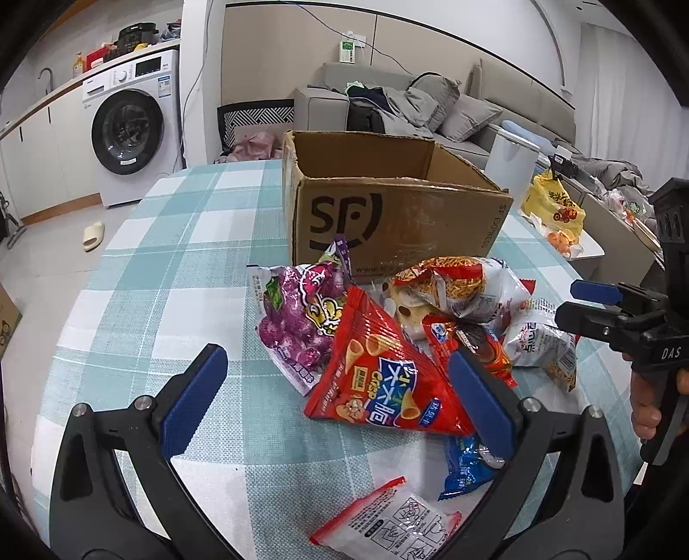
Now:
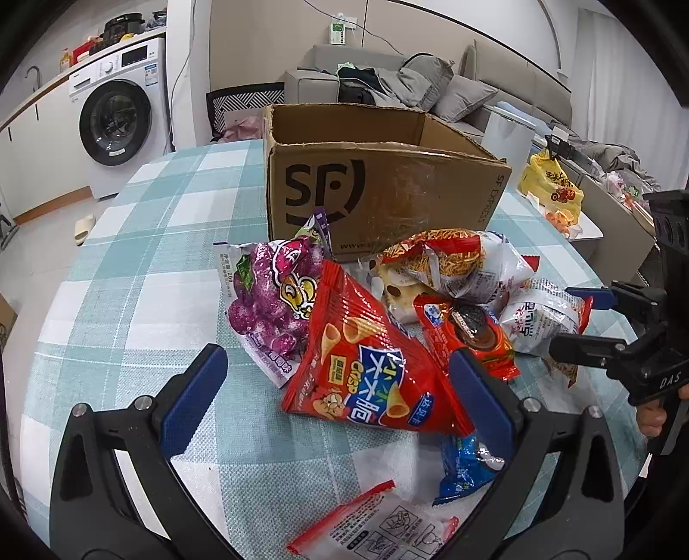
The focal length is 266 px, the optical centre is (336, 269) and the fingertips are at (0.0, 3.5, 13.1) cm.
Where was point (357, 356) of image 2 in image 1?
[377, 367]
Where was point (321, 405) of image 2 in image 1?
[343, 409]
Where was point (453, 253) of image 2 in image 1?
[458, 278]
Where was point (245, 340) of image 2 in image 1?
[273, 353]
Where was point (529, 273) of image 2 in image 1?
[525, 295]
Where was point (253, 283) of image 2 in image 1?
[281, 302]
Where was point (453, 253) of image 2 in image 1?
[458, 279]
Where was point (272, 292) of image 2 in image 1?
[300, 311]
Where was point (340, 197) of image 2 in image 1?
[359, 226]
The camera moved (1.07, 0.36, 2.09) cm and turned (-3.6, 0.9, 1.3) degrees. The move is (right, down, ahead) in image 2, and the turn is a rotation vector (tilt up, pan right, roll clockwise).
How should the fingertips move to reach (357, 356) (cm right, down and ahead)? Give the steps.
Match in image 1: (377, 367)
Lens distortion: too large to triangulate
Depth by eye ≈ 10.8 cm
Right of the camera ≈ 0.9 cm
Down from the camera ≈ 3.7 cm
Offset = (right, down, depth) − fingertips = (0.9, 3.7, 10.8) − (0.0, 3.5, 13.1) = (0.9, 0.2, -2.3) cm
Between the fingers? yes
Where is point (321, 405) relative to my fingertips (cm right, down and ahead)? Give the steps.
Match in image 1: (343, 409)
Lens distortion: too large to triangulate
Depth by eye ≈ 11.3 cm
Right of the camera ≈ -0.7 cm
Down from the camera ≈ 6.3 cm
Offset = (right, down, depth) − fingertips = (-0.7, 6.3, 11.3) − (0.0, 3.5, 13.1) = (-0.7, 2.8, -1.8) cm
Between the fingers? no
